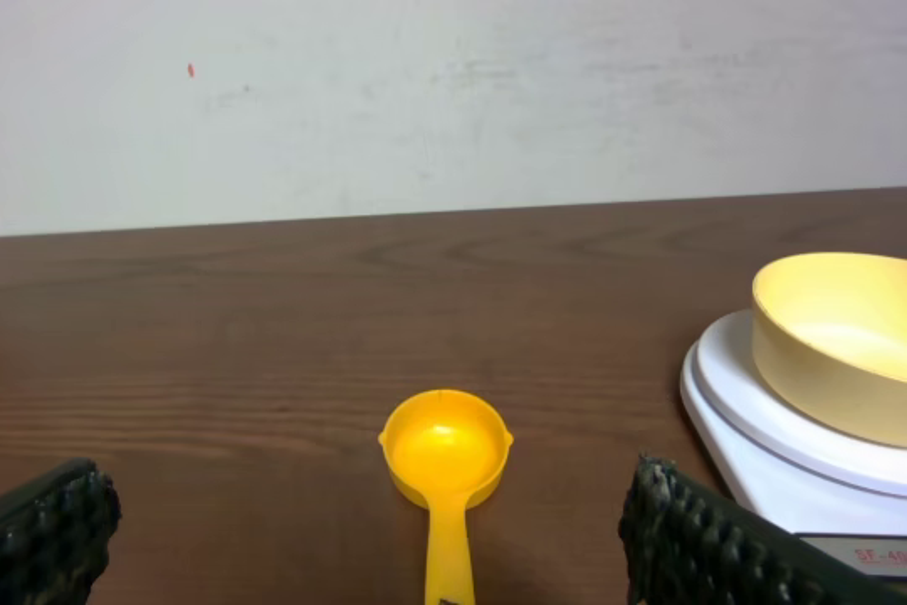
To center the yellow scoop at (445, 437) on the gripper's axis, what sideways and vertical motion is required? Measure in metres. To line the gripper up with the yellow scoop at (445, 437) in its own frame, it should move 0.042 m to the right and 0.133 m down.
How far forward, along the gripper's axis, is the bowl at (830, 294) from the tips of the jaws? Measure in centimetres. 20.4 cm or so.
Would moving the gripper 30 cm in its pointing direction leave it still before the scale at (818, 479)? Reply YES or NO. NO.
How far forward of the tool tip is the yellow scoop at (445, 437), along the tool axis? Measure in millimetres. The yellow scoop at (445, 437) is 174 mm ahead.
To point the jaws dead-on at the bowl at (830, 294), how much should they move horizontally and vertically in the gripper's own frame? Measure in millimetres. Aligning the claw with the bowl at (830, 294) in the end effector's frame takes 257 mm to the right and 57 mm down.
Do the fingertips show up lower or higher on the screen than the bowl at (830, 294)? In the camera image, the fingertips appear lower than the bowl at (830, 294).
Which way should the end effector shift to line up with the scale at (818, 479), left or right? Easy: right.
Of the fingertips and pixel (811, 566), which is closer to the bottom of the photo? Pixel (811, 566) is nearer the bottom of the photo than the fingertips.
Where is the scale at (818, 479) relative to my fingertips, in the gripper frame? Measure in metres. In the end effector's own frame, reaching the scale at (818, 479) takes a move of 0.209 m to the right, 0.113 m down and 0.120 m forward.
